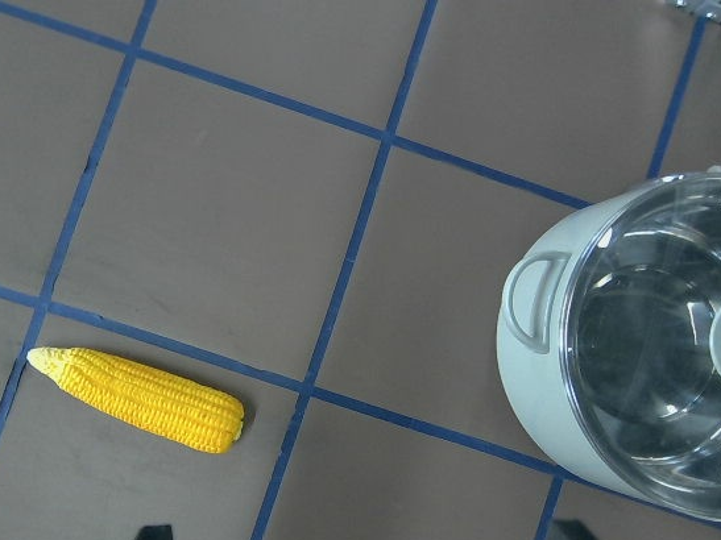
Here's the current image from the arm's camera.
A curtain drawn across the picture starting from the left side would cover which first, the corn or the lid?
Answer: The corn
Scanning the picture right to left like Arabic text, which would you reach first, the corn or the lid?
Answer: The lid
